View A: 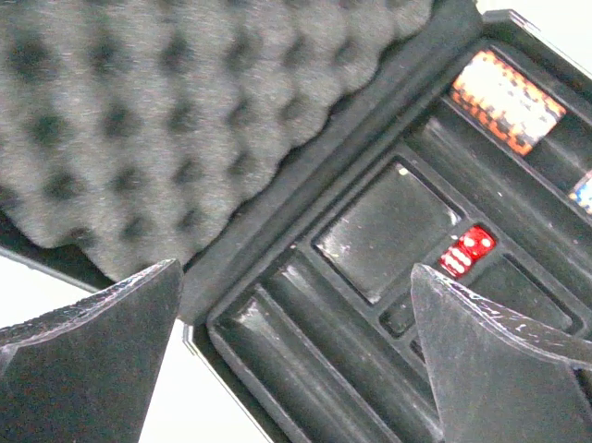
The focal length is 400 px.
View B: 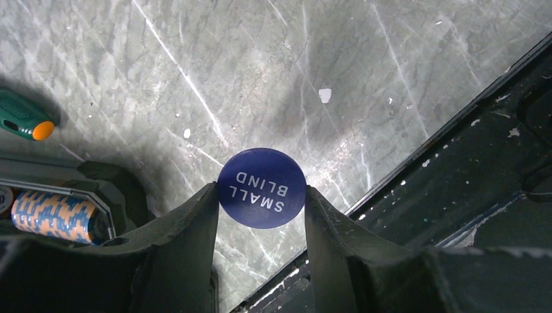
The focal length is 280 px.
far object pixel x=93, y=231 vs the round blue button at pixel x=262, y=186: pixel x=93, y=231
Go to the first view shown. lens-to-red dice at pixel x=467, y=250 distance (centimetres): 27.1
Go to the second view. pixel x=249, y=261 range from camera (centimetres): 25.8
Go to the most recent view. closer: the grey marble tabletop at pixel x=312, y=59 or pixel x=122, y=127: grey marble tabletop at pixel x=312, y=59
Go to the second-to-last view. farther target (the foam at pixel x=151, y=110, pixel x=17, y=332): foam at pixel x=151, y=110
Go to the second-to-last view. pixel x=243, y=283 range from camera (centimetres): 29.4
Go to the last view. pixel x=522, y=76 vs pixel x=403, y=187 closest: pixel x=522, y=76
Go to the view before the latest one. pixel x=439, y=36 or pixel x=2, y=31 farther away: pixel x=439, y=36
